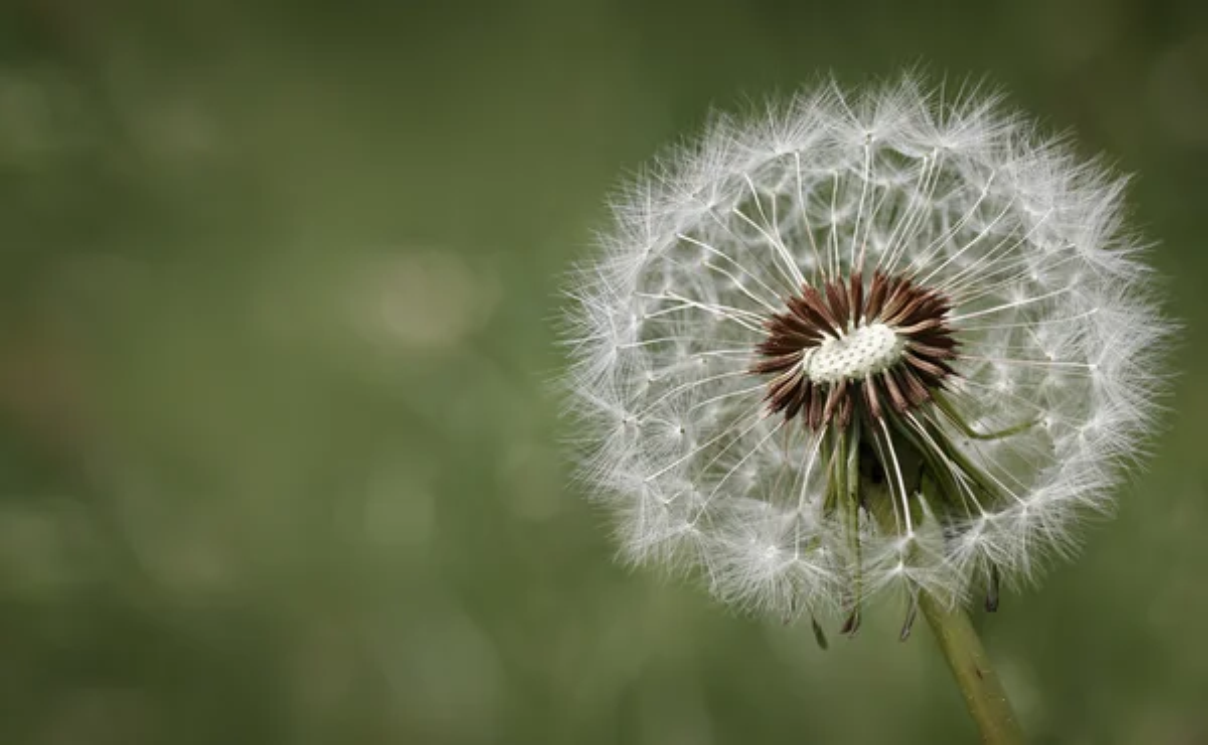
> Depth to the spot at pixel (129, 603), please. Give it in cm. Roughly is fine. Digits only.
18
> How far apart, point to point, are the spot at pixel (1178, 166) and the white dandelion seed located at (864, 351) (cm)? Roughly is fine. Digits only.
6
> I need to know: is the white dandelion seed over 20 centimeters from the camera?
no
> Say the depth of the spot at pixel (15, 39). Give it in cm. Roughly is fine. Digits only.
19
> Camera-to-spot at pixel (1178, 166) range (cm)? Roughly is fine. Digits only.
17
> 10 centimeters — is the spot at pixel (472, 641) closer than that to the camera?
no
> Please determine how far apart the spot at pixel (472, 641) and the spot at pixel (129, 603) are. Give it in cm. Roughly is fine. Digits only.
3
